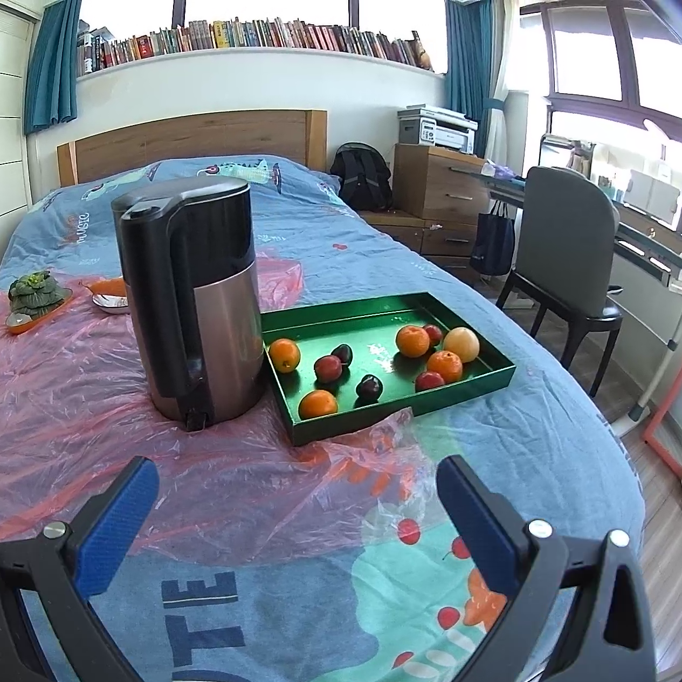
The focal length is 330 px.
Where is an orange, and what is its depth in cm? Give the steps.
Pixel: (317, 405)
Edges: (298, 409), (335, 398)
Size in the image = √((335 − 298)² + (409 − 398)²) = 39 px
Physical size ≈ 3.8 cm
Distance = focal length × physical size / size in the image = 330 × 3.8 / 39 = 32.2 cm
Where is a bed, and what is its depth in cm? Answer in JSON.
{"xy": [549, 426], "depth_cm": 29.4}
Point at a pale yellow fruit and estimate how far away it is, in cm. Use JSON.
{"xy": [461, 344], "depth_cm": 39.6}
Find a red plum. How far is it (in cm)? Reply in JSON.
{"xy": [326, 368], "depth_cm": 37.6}
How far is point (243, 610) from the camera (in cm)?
18.6
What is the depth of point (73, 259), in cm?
83.0
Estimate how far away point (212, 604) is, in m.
0.19
